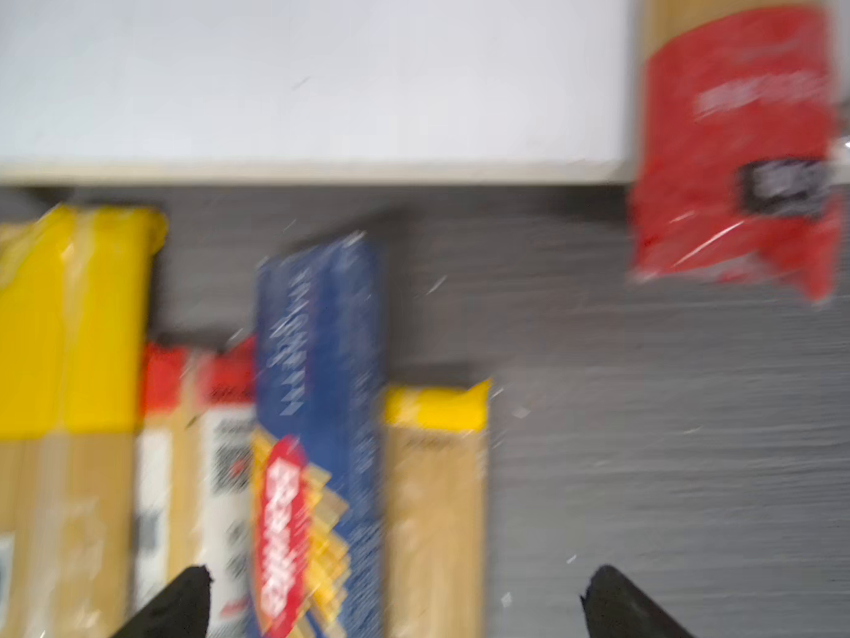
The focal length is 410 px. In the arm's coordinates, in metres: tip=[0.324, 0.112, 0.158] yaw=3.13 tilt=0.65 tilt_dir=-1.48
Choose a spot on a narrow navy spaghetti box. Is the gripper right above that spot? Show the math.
Narrow navy spaghetti box: at (315, 632)
Going straight down, the gripper lands at: (417, 499)
Error right in the picture ≈ -0.044 m
Error up in the picture ≈ -0.049 m
Picture right, in the arm's axes = (cos(yaw), sin(yaw)) = (cos(3.13), sin(3.13)) = (-1.000, 0.012)
Picture up, in the arm's axes = (-sin(yaw), cos(yaw)) = (-0.012, -1.000)
Move = error right * picture right + error up * picture up = -0.044 * (-1.000, 0.012) + (-0.049) * (-0.012, -1.000) = (0.045, 0.048) m
Goal = tip + move = (0.324, 0.112) + (0.045, 0.048) = (0.369, 0.160) m
Length of the move = sqrt(0.045^2 + 0.048^2) = 0.066 m
Lined up (within 0.02 m)? 0.066 >= 0.02, so no
